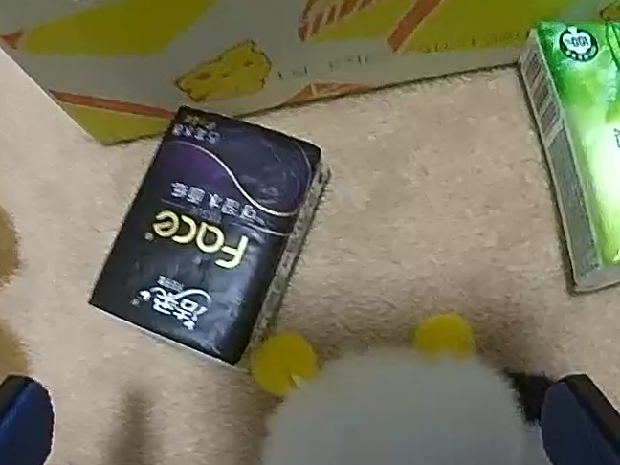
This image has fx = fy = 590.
Does the black tissue pack at pixel (211, 234) have a width smaller than 20mm? no
Find the black tissue pack at pixel (211, 234) in the image. Is the white fluffy plush at pixel (393, 454) to the right or left of it? right
Is the black tissue pack at pixel (211, 234) down or up from the white fluffy plush at pixel (393, 454) as it appears in the image? up
